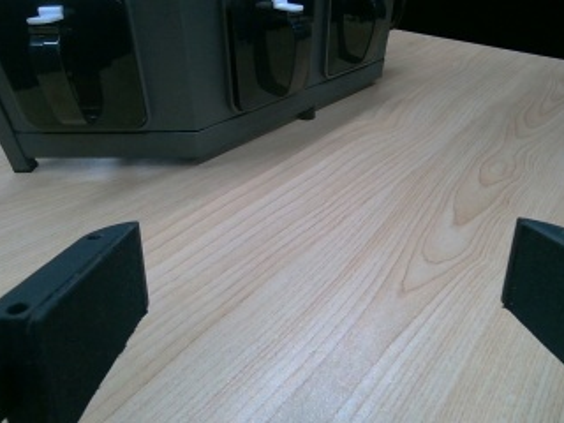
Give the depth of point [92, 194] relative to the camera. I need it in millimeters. 263 mm
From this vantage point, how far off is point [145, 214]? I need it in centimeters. 24.5 cm
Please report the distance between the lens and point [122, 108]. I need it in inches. 10.0 in
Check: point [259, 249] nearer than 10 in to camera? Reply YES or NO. YES
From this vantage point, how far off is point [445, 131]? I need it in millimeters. 350 mm
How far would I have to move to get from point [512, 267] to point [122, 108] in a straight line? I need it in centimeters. 24.3 cm
